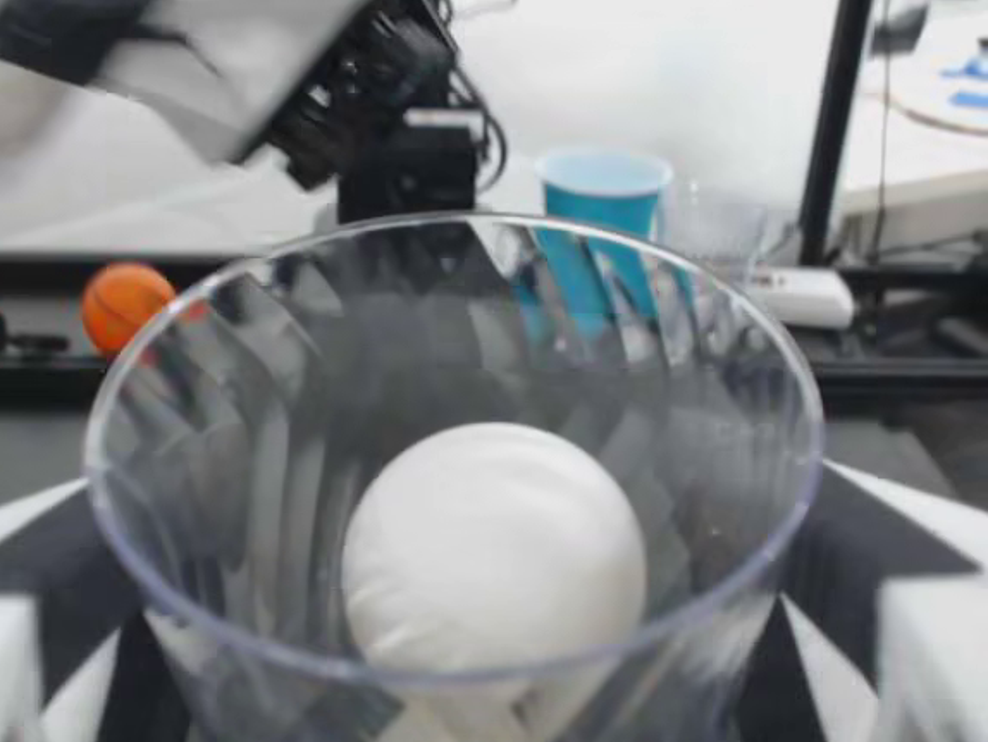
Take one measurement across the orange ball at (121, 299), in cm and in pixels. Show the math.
Physical size ~ 5.9 cm
Opposite edges: (86, 333), (152, 270)
Size in the image = sqrt((152 - 86)**2 + (333 - 270)**2) = 91 px
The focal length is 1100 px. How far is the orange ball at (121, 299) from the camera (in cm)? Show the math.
Distance from the camera = focal length * physical size / size in the image = 1100 * 5.9 / 91 = 71.3 cm
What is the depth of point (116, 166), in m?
0.919
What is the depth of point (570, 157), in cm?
77.5
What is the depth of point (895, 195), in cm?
102.9
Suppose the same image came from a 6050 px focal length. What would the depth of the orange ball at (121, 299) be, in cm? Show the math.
Distance from the camera = focal length * physical size / size in the image = 6050 * 5.9 / 91 = 392.3 cm
